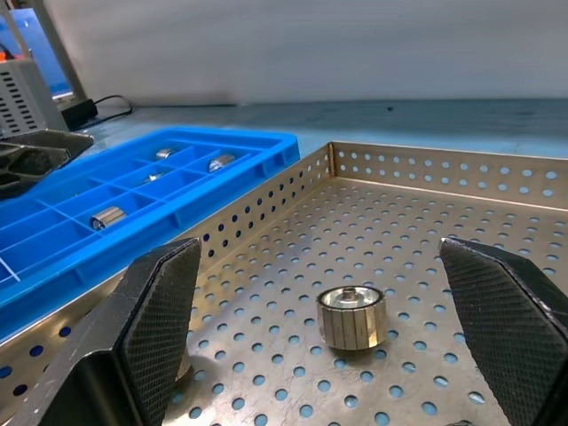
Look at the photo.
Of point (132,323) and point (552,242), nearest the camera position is point (132,323).
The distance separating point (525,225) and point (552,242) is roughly 2.3 centimeters.
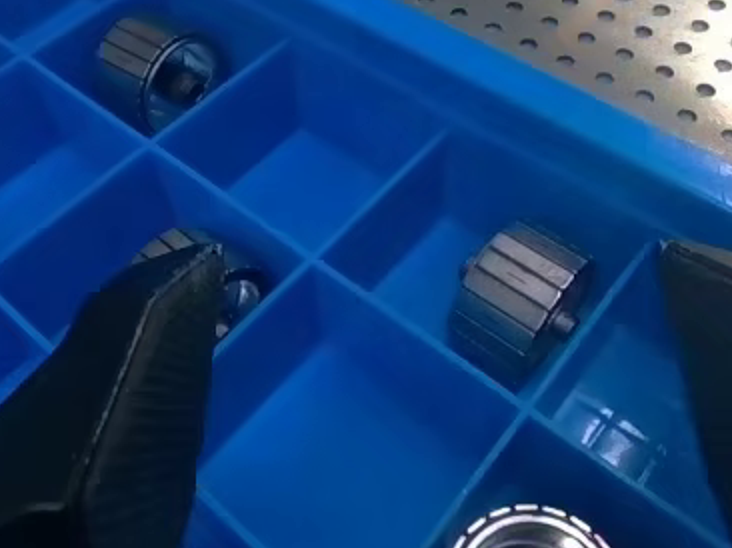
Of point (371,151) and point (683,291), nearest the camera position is point (683,291).
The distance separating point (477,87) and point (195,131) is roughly 7.7 centimeters.
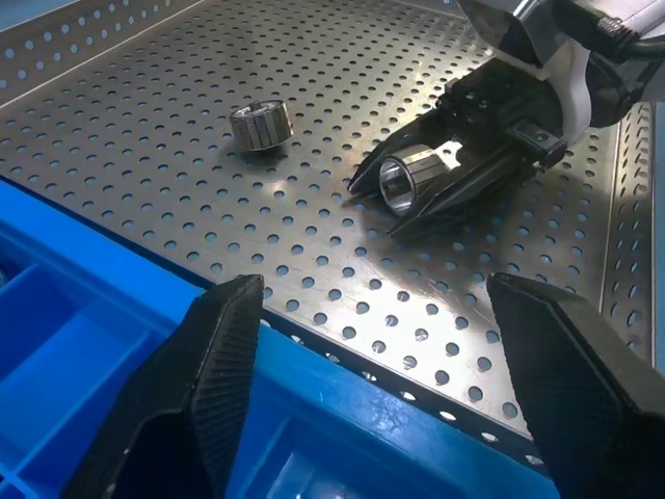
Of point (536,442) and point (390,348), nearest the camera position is point (536,442).
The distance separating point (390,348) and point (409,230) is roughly 6.5 centimeters.
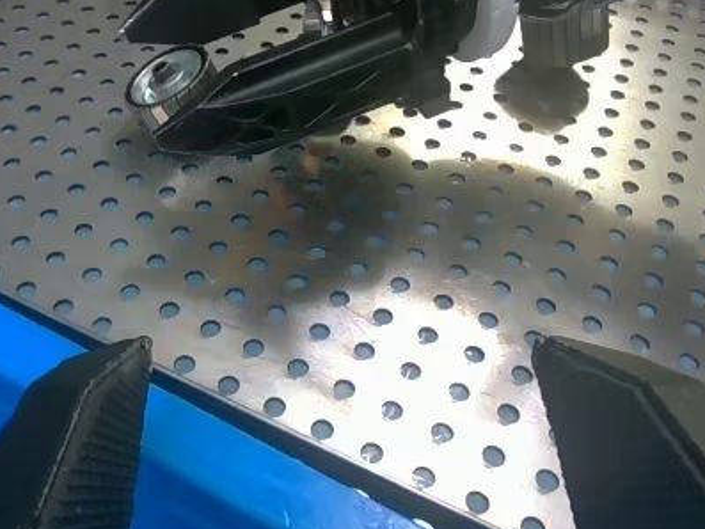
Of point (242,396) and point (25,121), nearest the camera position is point (242,396).
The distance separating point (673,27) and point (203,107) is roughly 26.5 centimeters.
